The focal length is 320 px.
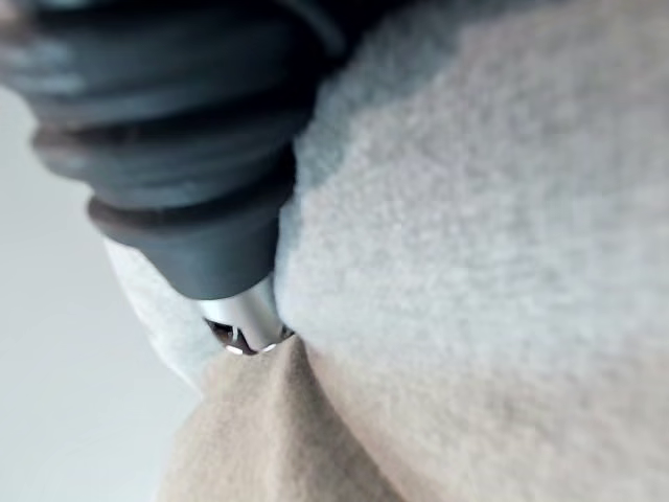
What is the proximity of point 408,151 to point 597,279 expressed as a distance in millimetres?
35

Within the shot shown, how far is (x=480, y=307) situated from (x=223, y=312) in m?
0.063

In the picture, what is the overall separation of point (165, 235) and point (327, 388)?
0.180 feet

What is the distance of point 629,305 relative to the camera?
41 mm

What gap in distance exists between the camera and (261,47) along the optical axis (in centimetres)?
6.0

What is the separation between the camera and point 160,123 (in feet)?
0.190

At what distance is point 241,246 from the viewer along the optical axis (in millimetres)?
74

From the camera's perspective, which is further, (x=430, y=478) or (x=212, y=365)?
(x=212, y=365)

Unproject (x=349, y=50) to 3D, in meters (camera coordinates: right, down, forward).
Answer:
(0.005, -0.041, 0.061)

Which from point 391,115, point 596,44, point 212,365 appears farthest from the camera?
point 212,365

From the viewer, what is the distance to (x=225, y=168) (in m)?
0.065

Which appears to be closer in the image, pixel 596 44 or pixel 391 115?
pixel 596 44

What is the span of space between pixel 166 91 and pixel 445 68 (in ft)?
0.156

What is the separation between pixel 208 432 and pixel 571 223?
10.5 cm

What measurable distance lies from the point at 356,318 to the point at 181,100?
2.25 inches

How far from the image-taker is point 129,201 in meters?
0.064

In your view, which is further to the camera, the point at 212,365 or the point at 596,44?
the point at 212,365

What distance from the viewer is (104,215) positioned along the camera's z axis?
0.228 ft

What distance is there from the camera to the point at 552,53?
4.1 cm

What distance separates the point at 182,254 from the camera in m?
0.071

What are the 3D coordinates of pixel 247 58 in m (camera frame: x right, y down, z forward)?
(-0.015, -0.039, 0.060)

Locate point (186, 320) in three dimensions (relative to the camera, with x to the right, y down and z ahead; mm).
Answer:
(-57, 24, 130)

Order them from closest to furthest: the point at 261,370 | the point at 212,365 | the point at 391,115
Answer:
the point at 391,115
the point at 261,370
the point at 212,365
